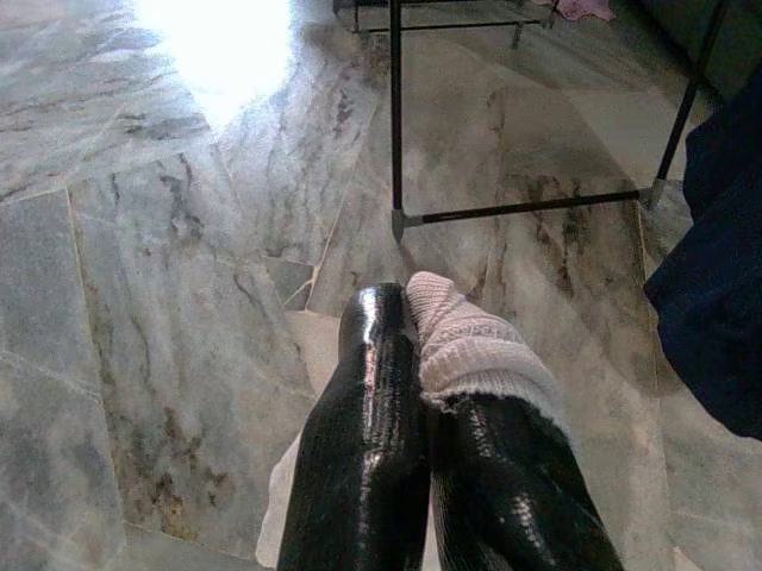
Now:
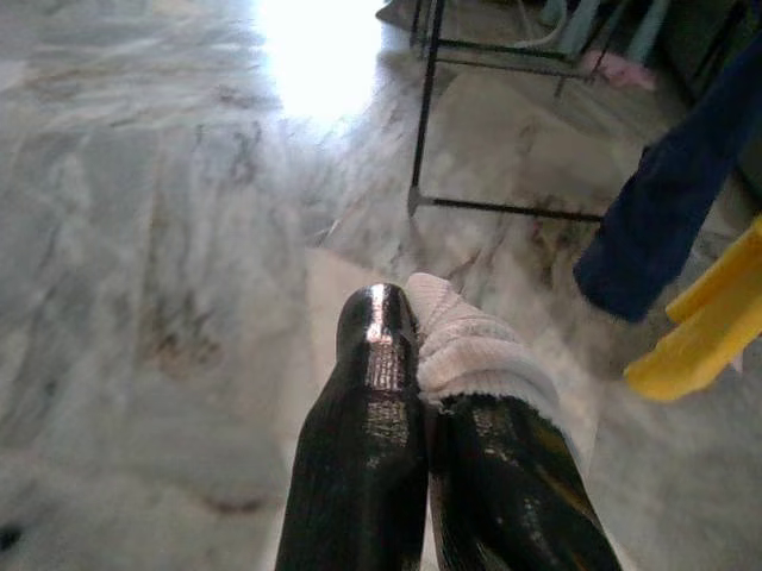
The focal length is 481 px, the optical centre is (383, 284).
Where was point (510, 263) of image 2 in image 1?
[522, 274]
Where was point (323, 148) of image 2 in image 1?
[272, 173]
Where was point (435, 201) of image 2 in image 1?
[423, 219]
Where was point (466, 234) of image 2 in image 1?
[465, 249]
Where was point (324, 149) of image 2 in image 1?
[273, 174]
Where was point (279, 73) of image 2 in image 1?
[189, 81]
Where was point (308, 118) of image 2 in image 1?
[244, 136]
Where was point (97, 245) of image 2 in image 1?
[29, 378]
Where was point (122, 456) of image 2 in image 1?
out of view
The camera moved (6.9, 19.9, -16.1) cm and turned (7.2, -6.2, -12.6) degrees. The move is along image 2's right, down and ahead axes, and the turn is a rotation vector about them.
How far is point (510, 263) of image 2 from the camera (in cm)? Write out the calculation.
In image 1: (522, 274)
Lens distortion: small
Without the rotation = (522, 274) rotated by (-7.2, 6.2, 12.6) degrees = (574, 373)
Shift in y = 373 − 263 = 110 px
Pixels from centre = 373 − 284 = 89 px
Depth = (focal length × move down − pixels from centre × move ahead) / shift = (481 × 19.9 − 89 × (-16.1)) / 110 = (9571.9 − (-1432.9)) / 110 = 11004.8 / 110 = 100.0 cm
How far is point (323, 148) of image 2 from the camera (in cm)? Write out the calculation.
In image 1: (272, 173)
Lens distortion: small
Without the rotation = (272, 173) rotated by (-7.2, 6.2, 12.6) degrees = (346, 221)
Shift in y = 221 − 148 = 73 px
Pixels from centre = 221 − 284 = -63 px
Depth = (focal length × move down − pixels from centre × move ahead) / shift = (481 × 19.9 − (-63) × (-16.1)) / 73 = (9571.9 − 1014.3) / 73 = 8557.6 / 73 = 117.2 cm
